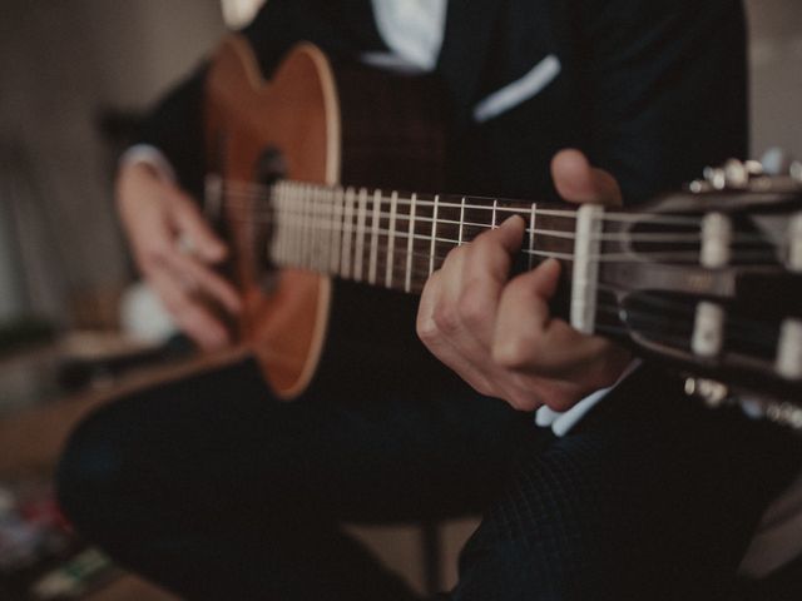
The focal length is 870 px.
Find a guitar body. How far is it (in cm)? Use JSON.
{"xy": [330, 154], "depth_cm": 74.7}
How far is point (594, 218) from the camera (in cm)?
47.6
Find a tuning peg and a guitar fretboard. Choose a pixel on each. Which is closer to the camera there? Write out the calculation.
Tuning peg: pixel (707, 391), depth: about 46.2 cm
Guitar fretboard: pixel (397, 232), depth: about 58.4 cm
Comparison: 46.2 < 58.4
Answer: tuning peg
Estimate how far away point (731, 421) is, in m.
0.636
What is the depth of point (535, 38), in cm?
59.0
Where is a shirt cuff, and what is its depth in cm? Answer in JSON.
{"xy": [579, 408], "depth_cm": 59.2}
